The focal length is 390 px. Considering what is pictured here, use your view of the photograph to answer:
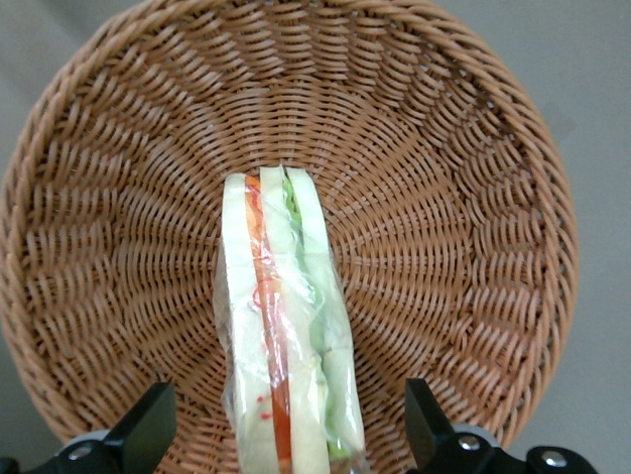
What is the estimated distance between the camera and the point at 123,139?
0.224m

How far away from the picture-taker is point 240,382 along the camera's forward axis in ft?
0.474

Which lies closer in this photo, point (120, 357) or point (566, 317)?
point (566, 317)

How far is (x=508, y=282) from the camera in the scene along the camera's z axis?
21.5 cm

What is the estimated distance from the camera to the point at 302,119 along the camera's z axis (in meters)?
0.233

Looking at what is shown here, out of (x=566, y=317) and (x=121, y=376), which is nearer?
(x=566, y=317)

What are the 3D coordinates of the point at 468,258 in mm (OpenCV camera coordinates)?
(93, 13, 237)

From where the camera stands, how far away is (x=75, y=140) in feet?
0.674

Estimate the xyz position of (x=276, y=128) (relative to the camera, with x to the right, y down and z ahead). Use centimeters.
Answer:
(-2.3, -6.4, 23.2)

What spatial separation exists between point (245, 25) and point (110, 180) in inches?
4.60

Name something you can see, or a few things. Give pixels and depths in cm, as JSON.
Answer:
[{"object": "sandwich", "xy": [283, 328], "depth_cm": 15.5}]

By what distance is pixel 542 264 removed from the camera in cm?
19.8

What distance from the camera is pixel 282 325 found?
15.6 centimetres

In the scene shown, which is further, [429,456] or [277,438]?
[277,438]

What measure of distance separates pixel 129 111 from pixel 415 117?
16.3cm

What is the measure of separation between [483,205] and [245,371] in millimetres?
161

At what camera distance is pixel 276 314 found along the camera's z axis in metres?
0.159

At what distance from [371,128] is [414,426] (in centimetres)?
16.4
